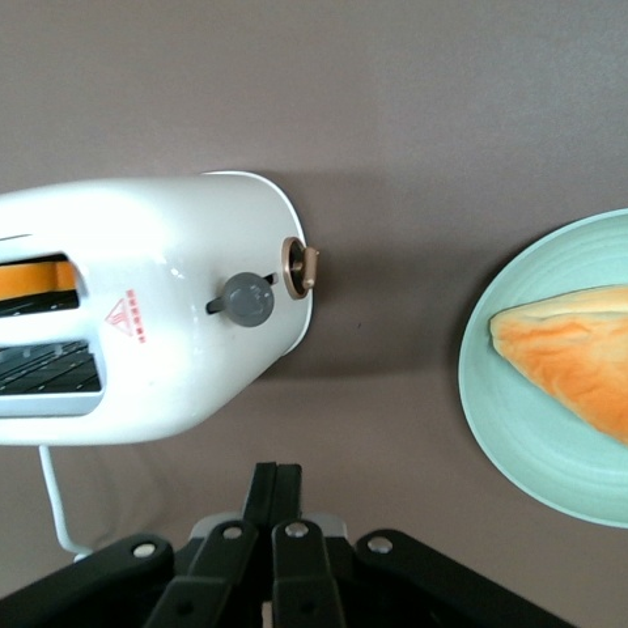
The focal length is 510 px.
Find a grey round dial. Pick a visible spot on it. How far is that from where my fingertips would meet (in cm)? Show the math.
Where the fingertips would meet: at (282, 488), depth ≈ 15.5 cm
Grey round dial: at (246, 298), depth ≈ 21.9 cm
Forward = object depth − fingertip depth = 21.9 − 15.5 = 6.4 cm
Right of the fingertips ≈ -2.0 cm
Down from the fingertips ≈ -6.0 cm
Distance = √(forward² + right² + down²) = √(6.4² + (-2.0)² + (-6.0)²) = 9.0 cm
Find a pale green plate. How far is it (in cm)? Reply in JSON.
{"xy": [544, 444], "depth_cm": 33.9}
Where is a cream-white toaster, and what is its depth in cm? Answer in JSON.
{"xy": [153, 236], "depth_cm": 21.7}
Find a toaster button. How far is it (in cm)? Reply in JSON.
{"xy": [301, 268], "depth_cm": 32.1}
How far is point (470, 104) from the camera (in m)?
0.30
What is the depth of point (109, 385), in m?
0.23
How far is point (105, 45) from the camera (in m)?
0.36
